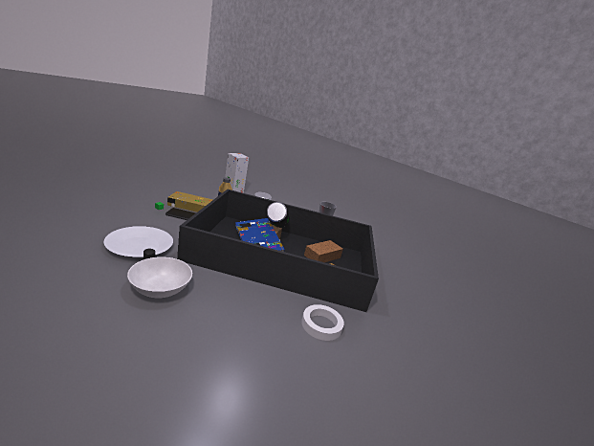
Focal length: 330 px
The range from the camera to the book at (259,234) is 117 cm.
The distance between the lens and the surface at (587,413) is 79 cm.
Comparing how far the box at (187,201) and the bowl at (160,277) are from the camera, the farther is the box.
